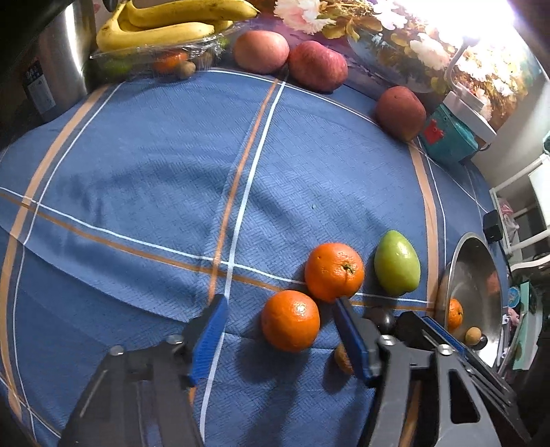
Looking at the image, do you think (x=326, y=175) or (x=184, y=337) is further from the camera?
(x=326, y=175)

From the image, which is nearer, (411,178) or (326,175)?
(326,175)

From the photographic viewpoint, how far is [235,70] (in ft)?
0.638

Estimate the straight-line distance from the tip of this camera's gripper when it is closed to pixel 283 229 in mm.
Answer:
48

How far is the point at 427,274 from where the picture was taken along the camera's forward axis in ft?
0.581

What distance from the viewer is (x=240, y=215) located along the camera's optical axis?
14.4 cm

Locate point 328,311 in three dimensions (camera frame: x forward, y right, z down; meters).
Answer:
(0.141, 0.035, 0.049)

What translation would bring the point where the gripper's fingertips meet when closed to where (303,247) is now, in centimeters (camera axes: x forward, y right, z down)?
(1.9, 1.8, -3.1)

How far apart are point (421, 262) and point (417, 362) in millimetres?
146

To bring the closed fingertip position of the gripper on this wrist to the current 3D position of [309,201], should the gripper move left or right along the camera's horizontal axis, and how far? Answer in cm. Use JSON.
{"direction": "right", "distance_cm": 2.4}

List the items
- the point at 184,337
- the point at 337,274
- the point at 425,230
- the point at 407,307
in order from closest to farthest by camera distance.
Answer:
1. the point at 184,337
2. the point at 337,274
3. the point at 407,307
4. the point at 425,230

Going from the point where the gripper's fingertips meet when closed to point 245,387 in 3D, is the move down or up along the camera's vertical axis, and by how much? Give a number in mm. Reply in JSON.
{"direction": "down", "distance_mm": 59}

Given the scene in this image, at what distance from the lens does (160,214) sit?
0.128 metres

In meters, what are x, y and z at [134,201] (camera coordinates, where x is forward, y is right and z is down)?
(0.125, -0.105, -0.029)

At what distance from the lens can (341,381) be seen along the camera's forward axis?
0.127 metres

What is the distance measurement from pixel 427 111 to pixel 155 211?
428 millimetres

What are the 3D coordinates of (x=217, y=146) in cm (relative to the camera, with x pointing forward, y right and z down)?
(15.5, -5.0, -7.8)

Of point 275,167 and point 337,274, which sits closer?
point 337,274

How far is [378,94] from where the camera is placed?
0.835 feet

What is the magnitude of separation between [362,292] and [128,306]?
169 mm

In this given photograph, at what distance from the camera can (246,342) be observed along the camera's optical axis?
0.121m

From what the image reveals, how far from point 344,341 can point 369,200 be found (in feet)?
0.429

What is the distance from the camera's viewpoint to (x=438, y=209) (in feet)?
0.687

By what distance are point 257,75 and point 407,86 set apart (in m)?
0.243

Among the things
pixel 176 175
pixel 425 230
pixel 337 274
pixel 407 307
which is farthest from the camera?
pixel 425 230

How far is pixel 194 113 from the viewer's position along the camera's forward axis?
16.0cm

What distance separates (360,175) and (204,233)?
0.492 feet
